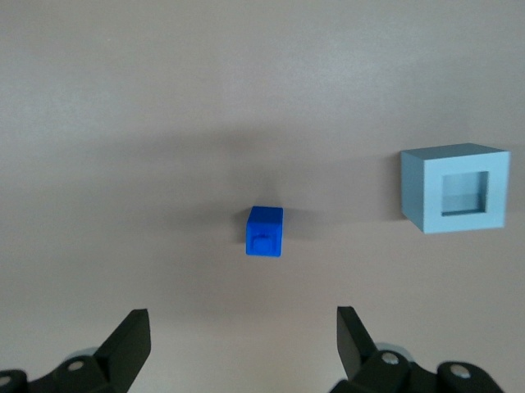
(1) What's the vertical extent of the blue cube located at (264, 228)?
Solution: around 0.078 m
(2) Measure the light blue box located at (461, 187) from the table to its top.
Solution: around 0.081 m
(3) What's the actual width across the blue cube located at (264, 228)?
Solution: around 0.046 m
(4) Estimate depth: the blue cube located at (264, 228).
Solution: around 0.399 m
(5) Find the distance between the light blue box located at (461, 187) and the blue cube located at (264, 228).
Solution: around 0.237 m
